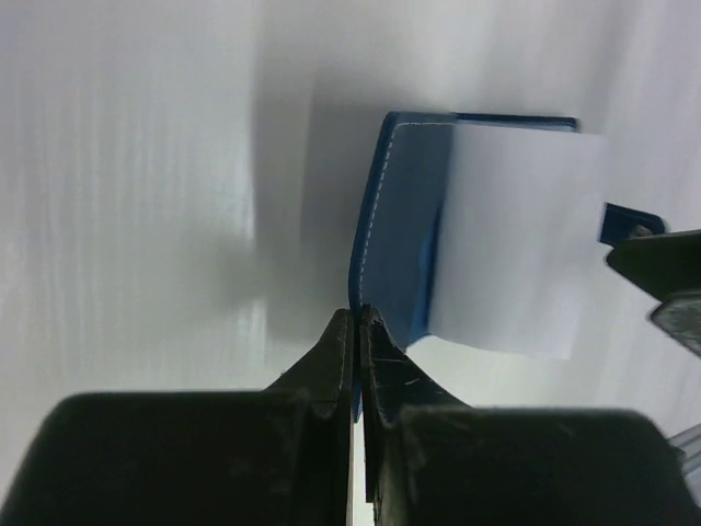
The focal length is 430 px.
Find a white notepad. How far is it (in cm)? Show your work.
Pixel: (524, 203)
Endpoints: (503, 350), (534, 129)
Apparent size = √((534 − 503)² + (350 − 129)²) = 223 px
True size ≈ 9.1 cm
Distance = focal length × true size / apparent size = 430 × 9.1 / 223 = 17.5 cm
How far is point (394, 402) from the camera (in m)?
0.07
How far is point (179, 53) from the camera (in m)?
0.12
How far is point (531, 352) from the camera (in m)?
0.18
